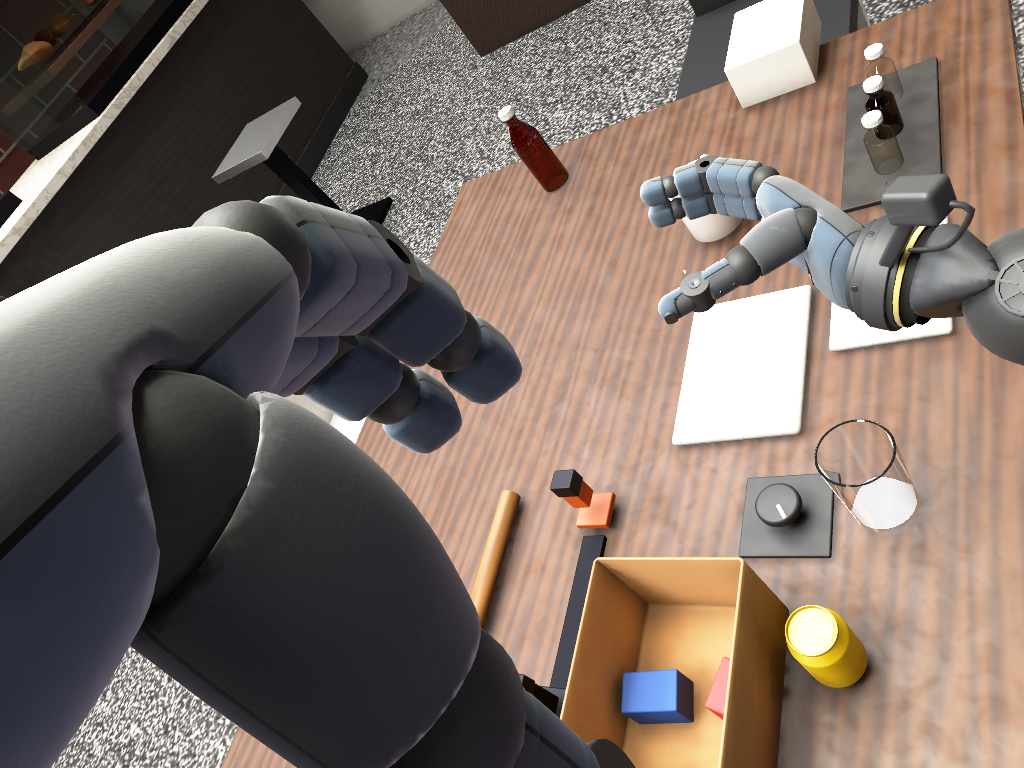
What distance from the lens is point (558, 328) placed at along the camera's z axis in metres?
1.25

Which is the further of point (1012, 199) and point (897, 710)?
point (1012, 199)

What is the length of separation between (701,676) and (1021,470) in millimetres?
360

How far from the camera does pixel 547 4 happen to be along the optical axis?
390.0 cm

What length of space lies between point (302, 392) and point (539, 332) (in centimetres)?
112.2

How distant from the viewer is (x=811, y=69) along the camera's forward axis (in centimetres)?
121.7

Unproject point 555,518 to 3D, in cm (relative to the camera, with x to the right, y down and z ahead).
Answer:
(5.7, 17.6, 102.9)

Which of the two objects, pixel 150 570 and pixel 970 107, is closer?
pixel 150 570

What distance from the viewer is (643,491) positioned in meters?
0.97

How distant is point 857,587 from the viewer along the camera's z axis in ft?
2.48

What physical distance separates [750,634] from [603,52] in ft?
10.57

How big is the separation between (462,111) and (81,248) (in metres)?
1.93

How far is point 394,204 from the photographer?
381.1 cm

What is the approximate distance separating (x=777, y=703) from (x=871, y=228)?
0.48m

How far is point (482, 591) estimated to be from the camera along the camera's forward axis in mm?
997

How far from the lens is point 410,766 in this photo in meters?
0.08

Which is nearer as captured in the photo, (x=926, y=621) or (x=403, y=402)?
(x=403, y=402)

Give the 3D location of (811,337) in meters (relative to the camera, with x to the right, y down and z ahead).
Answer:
(0.365, -0.057, 0.957)

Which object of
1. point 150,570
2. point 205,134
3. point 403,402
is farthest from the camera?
point 205,134

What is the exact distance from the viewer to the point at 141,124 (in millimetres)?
3941

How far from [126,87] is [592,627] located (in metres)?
4.02

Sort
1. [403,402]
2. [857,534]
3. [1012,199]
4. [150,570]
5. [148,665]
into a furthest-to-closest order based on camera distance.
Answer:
[148,665], [1012,199], [857,534], [403,402], [150,570]

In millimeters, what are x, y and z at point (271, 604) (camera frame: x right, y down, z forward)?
(-21, 19, 69)
